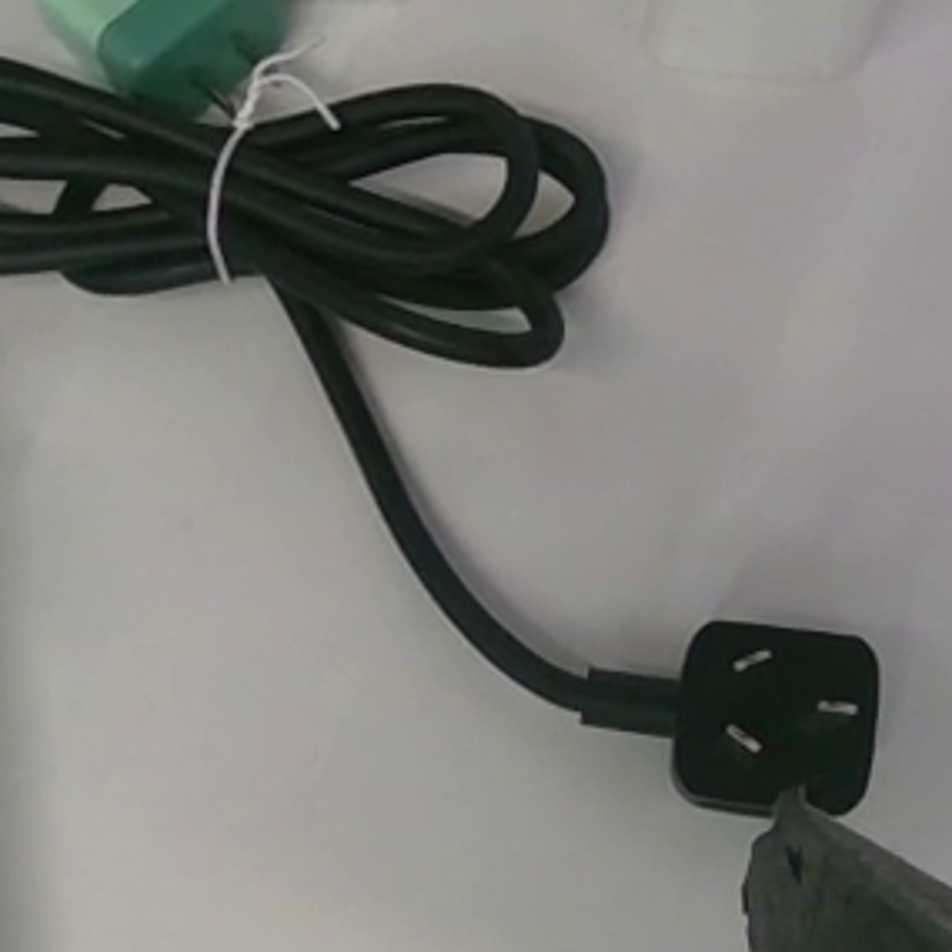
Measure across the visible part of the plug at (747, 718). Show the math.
True size ~ 3.4 cm
Opposite edges: (678, 712), (874, 729)
Size in the image = sqrt((874 - 678)**2 + (729 - 712)**2) = 197 px
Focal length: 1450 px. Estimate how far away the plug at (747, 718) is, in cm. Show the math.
Distance from the camera = focal length * true size / size in the image = 1450 * 3.4 / 197 = 25.0 cm
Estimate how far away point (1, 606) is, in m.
0.30
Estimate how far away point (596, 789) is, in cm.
27.6
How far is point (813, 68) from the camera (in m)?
0.31
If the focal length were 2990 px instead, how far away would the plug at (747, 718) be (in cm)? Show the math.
Distance from the camera = focal length * true size / size in the image = 2990 * 3.4 / 197 = 51.6 cm
